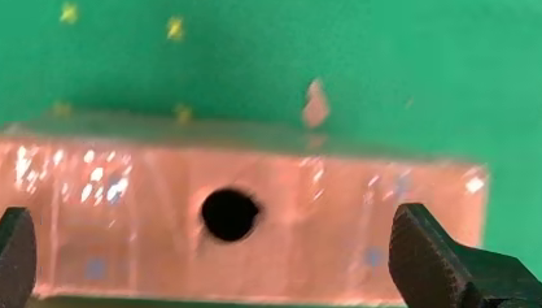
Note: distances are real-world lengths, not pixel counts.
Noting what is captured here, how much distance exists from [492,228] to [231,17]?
0.863ft

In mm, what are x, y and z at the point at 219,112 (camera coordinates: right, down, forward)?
(-39, -30, 419)

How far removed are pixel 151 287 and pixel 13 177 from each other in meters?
0.06

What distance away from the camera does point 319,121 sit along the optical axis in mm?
435

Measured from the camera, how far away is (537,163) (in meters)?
0.47

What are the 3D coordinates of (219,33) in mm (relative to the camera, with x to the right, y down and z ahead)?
(-38, -86, 412)

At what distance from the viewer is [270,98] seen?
42.6 centimetres

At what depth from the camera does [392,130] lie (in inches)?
17.61

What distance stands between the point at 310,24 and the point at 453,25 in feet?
0.35

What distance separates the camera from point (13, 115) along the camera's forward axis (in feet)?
1.27

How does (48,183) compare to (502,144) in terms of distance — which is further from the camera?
(502,144)

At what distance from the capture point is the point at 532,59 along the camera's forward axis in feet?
1.51

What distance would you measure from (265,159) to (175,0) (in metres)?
0.25

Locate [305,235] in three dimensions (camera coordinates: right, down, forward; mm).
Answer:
(11, 28, 193)

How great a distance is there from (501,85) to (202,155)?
34.1cm

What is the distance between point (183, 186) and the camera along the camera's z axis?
0.18 m

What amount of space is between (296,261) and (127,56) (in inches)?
10.16

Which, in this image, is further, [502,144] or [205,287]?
[502,144]

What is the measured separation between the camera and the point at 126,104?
404mm

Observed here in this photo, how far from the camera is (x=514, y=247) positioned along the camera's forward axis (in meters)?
0.48
